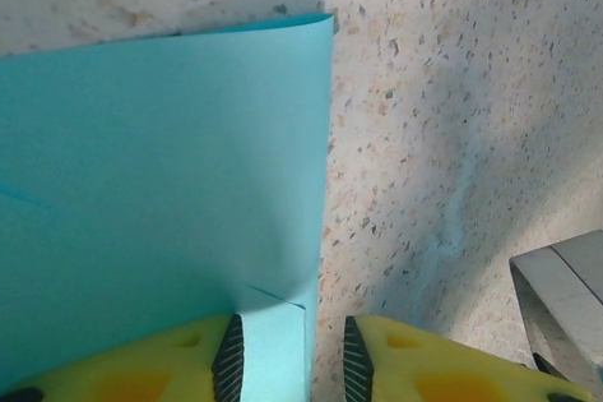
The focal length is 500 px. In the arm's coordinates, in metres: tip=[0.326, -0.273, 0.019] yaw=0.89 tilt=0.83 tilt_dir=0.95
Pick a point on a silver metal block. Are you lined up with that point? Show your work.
Silver metal block: at (592, 324)
Where the gripper would land if lowered vertically: (258, 315)
Offset right in the image ≈ 0.039 m
Offset up in the image ≈ 0.002 m
Image right, in the arm's axes = (cos(yaw), sin(yaw)) = (cos(0.89), sin(0.89)) = (0.629, 0.777)
Image up, in the arm's axes = (-sin(yaw), cos(yaw)) = (-0.777, 0.629)
Move = offset right * image right + offset up * image up = 0.039 * (0.629, 0.777) + 0.002 * (-0.777, 0.629) = (0.023, 0.032) m
New position = tip + move = (0.326, -0.273) + (0.023, 0.032) = (0.349, -0.241) m
Length of the move = sqrt(0.023^2 + 0.032^2) = 0.039 m
Lined up (within 0.02 m)? 0.039 >= 0.02, so no
